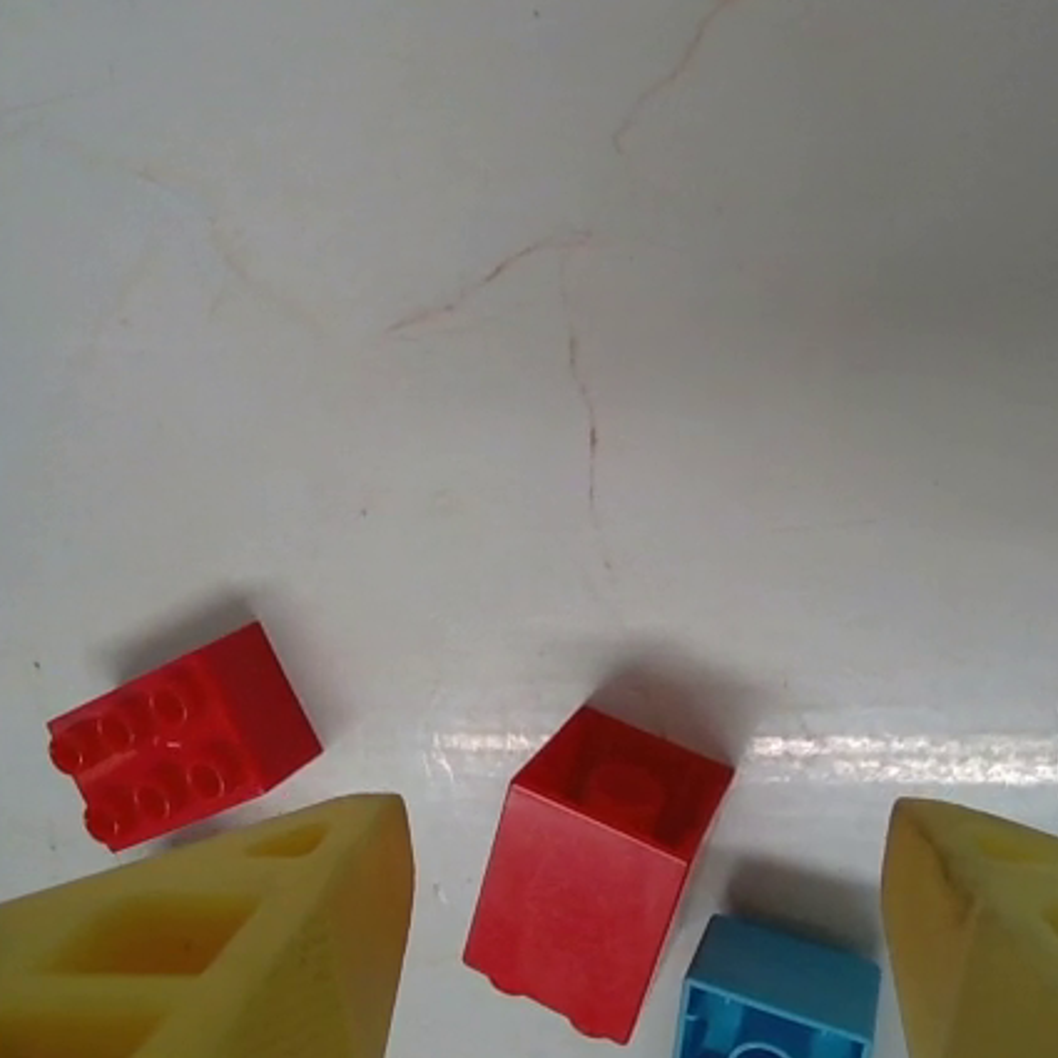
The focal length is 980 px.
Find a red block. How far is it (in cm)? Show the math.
Position in the image: (608, 807)
Endpoints: (536, 998), (640, 732)
Apparent size = sqrt((640 - 536)^2 + (998 - 732)^2) = 286 px
Physical size ≈ 4.7 cm
Distance = focal length * physical size / apparent size = 980 * 4.7 / 286 = 16.1 cm
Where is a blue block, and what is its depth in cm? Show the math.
Position in the image: (780, 1006)
Endpoints: (682, 1001), (871, 1029)
Apparent size = sqrt((871 - 682)^2 + (1029 - 1001)^2) = 191 px
Physical size ≈ 3.1 cm
Distance = focal length * physical size / apparent size = 980 * 3.1 / 191 = 15.9 cm
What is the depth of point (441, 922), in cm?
20.7
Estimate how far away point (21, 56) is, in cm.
20.0
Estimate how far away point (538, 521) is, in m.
0.181
